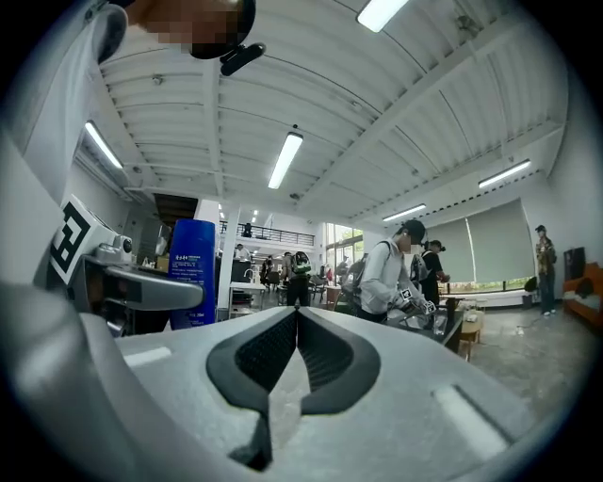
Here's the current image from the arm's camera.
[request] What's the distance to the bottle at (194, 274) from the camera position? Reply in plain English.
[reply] Depth: 0.14 meters.
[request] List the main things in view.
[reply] Gripper jaws, blue container, people, backpacks, ceiling lights, windows, blinds, black-and-white marker
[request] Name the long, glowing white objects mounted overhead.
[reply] Ceiling lights
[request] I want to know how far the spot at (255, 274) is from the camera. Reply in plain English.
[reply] Estimated at 3.15 meters.
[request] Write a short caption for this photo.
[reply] Fisheye gripper view of a busy indoor workspace
